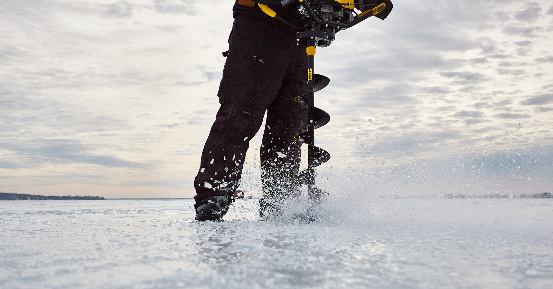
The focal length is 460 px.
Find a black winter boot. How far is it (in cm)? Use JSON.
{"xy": [213, 208], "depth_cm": 224.8}
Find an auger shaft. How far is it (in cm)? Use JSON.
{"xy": [310, 113], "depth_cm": 246.1}
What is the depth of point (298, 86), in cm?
257.5
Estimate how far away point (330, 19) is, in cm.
224.5
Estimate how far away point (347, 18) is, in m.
2.296
